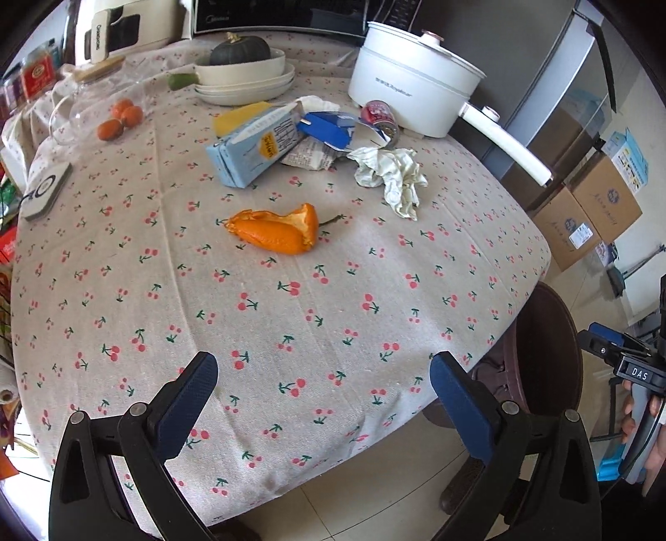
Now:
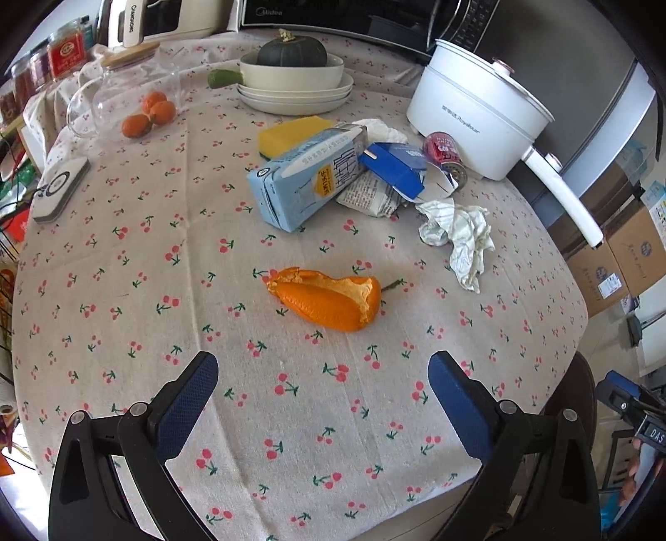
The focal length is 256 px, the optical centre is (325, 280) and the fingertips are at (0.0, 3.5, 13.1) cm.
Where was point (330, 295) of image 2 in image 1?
[276, 225]
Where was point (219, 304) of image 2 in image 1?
[190, 248]
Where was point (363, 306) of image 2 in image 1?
[305, 230]
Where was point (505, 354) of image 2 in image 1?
[452, 271]
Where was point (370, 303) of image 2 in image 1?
[308, 224]
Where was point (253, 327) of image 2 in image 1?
[217, 260]
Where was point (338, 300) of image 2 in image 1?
[284, 228]
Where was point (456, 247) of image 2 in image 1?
[386, 182]
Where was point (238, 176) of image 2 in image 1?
[200, 156]
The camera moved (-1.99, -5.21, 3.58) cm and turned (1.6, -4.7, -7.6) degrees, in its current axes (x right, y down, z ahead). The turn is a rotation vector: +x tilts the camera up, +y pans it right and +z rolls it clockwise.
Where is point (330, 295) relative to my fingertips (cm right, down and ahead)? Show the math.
Same point in image 1: (276, 225)
Lens distortion: small
Corrected for the turn = (276, 225) rotated by (-1.6, 4.7, 7.6) degrees = (305, 228)
Shift in y = 228 − 295 = -67 px
Pixels from centre = 228 − 280 = -52 px
Depth = (focal length × move down − pixels from centre × move ahead) / shift = (256 × (-5.21) − (-52) × 3.58) / (-67) = (-1333.76 − (-186.16)) / (-67) = -1147.6 / (-67) = 17.1 cm
Right of the camera = (x − centre x) × depth / focal length = (330 − 325) × 17.1 / 256 = 0.3 cm
Down from the camera = (y − centre y) × depth / focal length = (295 − 280) × 17.1 / 256 = 1.0 cm
Offset = (right, down, depth) − fingertips = (0.3, 1.0, 17.1) − (0.0, 3.5, 13.1) = (0.3, -2.5, 4.0) cm
Would the fingertips close on that exact spot? no
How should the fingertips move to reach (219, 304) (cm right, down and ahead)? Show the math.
Same point in image 1: (190, 248)
Lens distortion: too large to triangulate
Estimated depth ≈ 16.6 cm
Right of the camera ≈ -7.3 cm
Down from the camera ≈ 1.7 cm
Offset = (right, down, depth) − fingertips = (-7.3, 1.7, 16.6) − (0.0, 3.5, 13.1) = (-7.3, -1.8, 3.5) cm
Would the fingertips close on that exact spot? no
